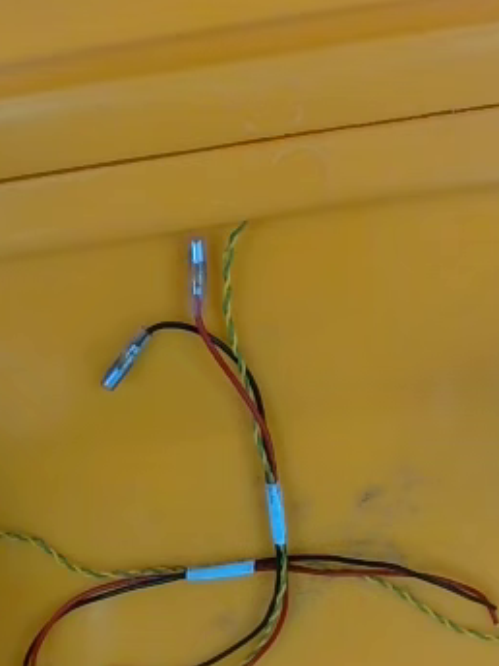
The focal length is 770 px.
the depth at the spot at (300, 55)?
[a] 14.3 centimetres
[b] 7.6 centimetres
a

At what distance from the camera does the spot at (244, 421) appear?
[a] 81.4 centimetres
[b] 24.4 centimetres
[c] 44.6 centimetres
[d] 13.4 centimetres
b

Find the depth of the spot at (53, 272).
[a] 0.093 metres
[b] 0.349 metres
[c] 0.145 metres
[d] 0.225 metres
d

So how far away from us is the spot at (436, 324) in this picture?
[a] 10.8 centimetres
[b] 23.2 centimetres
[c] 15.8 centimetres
b

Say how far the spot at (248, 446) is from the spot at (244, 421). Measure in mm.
9 millimetres

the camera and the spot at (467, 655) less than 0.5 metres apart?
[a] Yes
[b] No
a

